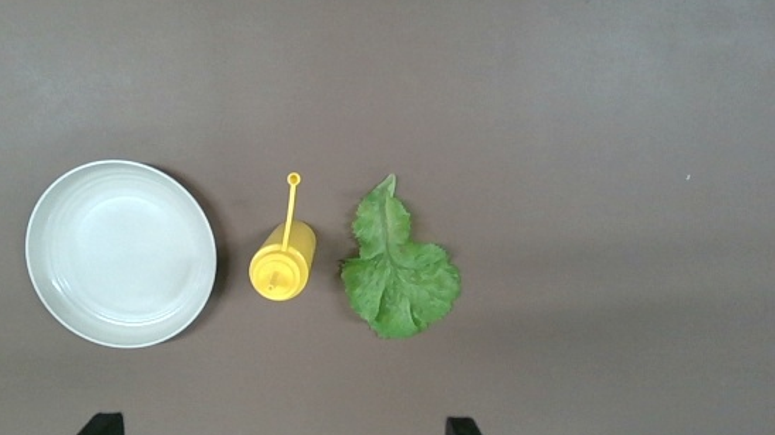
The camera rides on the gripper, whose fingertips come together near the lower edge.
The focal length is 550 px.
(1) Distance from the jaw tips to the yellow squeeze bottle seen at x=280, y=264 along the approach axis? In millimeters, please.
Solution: 269
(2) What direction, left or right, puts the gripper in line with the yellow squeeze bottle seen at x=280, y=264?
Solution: left
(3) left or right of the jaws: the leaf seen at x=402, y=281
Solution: right
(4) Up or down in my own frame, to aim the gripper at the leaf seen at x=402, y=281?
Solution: down
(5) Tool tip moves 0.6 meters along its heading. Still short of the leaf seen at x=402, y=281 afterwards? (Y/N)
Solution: N
